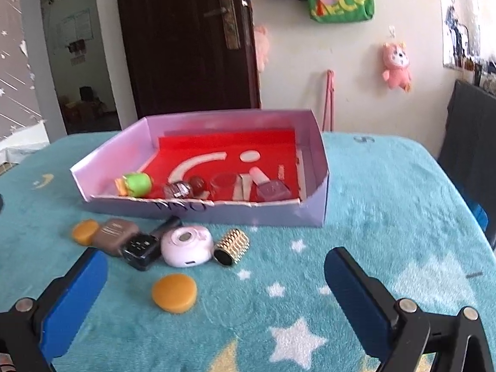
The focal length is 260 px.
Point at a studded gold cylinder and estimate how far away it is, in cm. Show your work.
Position in the image: (232, 246)
Endpoints: (219, 262), (245, 233)
Size in pixels = sqrt((245 - 219)^2 + (262 - 233)^2) = 39 px
Physical size: about 3.7 cm
Depth = focal length * physical size / size in pixels = 260 * 3.7 / 39 = 24.7 cm
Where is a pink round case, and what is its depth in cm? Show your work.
Position in the image: (187, 245)
Endpoints: (160, 249), (213, 244)
Size in pixels = sqrt((213 - 160)^2 + (249 - 244)^2) = 53 px
Physical size: about 5.0 cm
Depth = focal length * physical size / size in pixels = 260 * 5.0 / 53 = 24.5 cm
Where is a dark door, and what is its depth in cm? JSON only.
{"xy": [180, 1], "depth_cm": 99.8}
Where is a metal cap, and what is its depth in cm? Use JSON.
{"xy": [178, 190], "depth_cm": 31.5}
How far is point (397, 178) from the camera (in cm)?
31.2
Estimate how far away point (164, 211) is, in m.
0.294
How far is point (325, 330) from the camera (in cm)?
15.8
